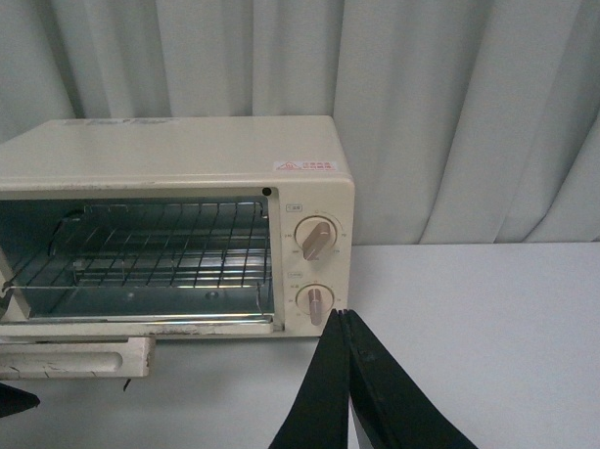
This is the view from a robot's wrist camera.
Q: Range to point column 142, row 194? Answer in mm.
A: Approximately 310 mm.
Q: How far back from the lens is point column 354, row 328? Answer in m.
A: Looks like 0.088 m.
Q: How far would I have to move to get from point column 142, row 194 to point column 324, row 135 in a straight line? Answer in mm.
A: ~194 mm
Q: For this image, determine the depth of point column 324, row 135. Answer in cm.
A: I'd say 41.0 cm.
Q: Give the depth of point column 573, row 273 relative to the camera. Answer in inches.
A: Its depth is about 20.9 in.
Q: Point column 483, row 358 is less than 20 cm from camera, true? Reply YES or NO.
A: NO
